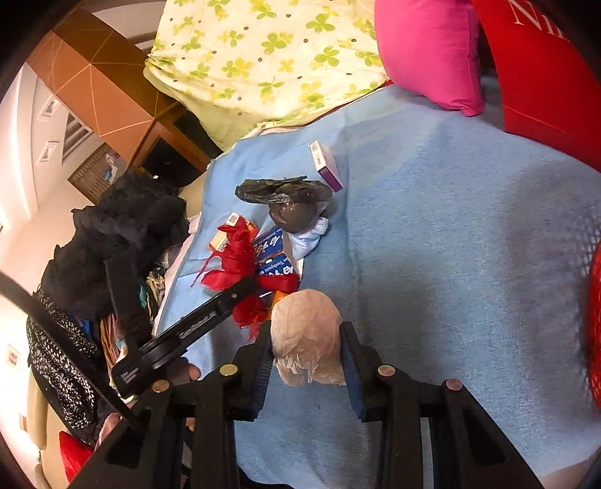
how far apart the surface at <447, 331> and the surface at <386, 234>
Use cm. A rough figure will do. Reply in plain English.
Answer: The surface at <447, 331> and the surface at <386, 234> are 12 centimetres apart.
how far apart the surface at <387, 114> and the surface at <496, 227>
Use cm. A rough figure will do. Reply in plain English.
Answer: The surface at <387, 114> and the surface at <496, 227> are 34 centimetres apart.
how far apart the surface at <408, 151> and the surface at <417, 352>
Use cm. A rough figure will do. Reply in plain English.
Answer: The surface at <408, 151> and the surface at <417, 352> are 26 centimetres apart.
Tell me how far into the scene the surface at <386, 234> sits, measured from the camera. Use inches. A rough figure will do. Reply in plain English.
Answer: Looking through the camera, the surface at <386, 234> is about 9 inches away.
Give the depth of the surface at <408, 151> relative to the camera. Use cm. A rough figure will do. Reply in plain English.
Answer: The camera is separated from the surface at <408, 151> by 27 centimetres.
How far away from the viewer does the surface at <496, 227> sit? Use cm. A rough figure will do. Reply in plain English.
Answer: The surface at <496, 227> appears at a camera distance of 15 centimetres.
